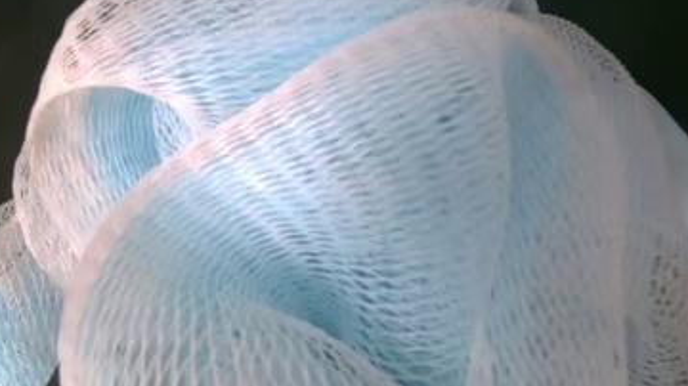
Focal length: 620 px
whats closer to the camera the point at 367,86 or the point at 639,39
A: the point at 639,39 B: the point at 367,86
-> B
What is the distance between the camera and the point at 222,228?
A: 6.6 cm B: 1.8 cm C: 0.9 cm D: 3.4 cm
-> A
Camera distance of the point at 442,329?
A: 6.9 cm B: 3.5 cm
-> A
